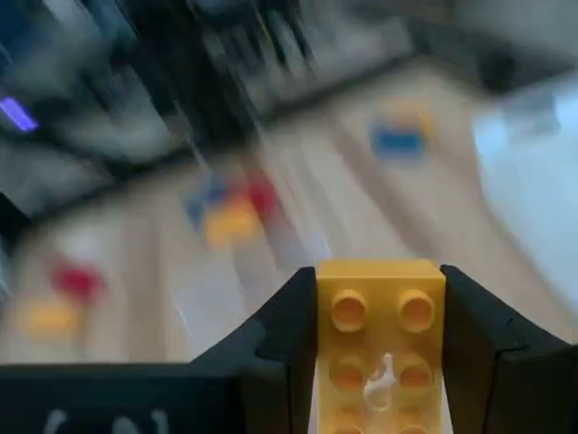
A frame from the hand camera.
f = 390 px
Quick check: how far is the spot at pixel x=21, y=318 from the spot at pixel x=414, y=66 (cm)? ~70 cm
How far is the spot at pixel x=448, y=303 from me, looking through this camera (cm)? ~8 cm
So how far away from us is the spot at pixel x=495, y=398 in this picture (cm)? ~6 cm
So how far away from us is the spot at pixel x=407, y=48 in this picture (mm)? ~698 mm
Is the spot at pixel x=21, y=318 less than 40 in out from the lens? Yes
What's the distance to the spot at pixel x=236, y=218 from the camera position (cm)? ~50 cm
